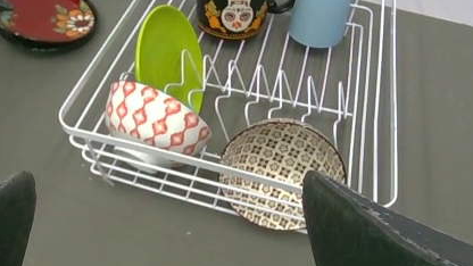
**Question:** in this photo, which way does the red-patterned bowl near 142,115 have to slide to end up at the beige patterned bowl near 282,149: right or left?
**Answer:** right

**Question:** In the direction the gripper is pointing, would moving 10 inches leave the fingertips short of the beige patterned bowl near 282,149? (Y/N)
**Answer:** N

**Question:** Hey, if I nudge the gripper 9.9 inches forward, are the fingertips going to end up past the red-patterned bowl near 142,115? (Y/N)
**Answer:** Y

